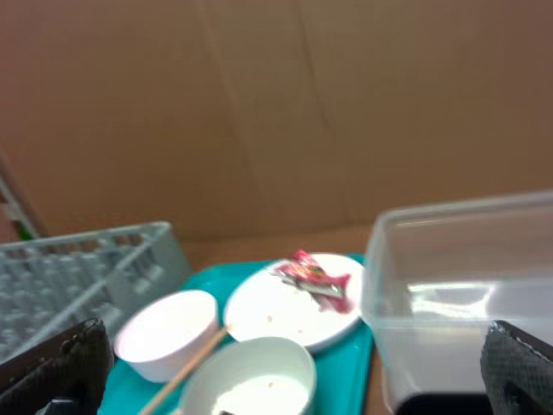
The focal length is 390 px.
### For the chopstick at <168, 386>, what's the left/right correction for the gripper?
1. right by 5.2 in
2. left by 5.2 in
2

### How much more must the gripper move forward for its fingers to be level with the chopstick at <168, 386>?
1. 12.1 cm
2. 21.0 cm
2

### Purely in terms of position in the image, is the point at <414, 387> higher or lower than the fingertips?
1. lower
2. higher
1

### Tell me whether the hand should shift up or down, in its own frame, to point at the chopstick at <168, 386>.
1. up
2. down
2

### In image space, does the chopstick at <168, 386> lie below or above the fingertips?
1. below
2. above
1

